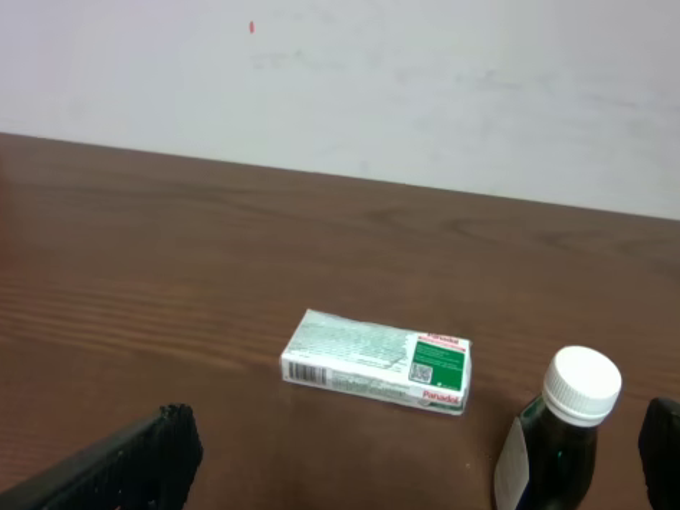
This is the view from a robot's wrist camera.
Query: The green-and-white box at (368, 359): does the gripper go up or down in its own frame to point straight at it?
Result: In the tool frame, the vertical direction toward the green-and-white box at (368, 359) is down.
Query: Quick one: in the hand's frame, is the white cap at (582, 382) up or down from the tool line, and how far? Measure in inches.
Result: In gripper coordinates, the vertical correction needed to align with the white cap at (582, 382) is 2.4 in down.
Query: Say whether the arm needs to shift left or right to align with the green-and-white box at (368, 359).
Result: Looks like left.
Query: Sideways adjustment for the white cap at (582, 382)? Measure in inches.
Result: 2.9 in right to line up with the white cap at (582, 382).
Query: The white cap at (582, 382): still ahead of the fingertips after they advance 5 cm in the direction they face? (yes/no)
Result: Yes
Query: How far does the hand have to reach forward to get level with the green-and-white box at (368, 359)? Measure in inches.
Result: That'd be 6.9 in.
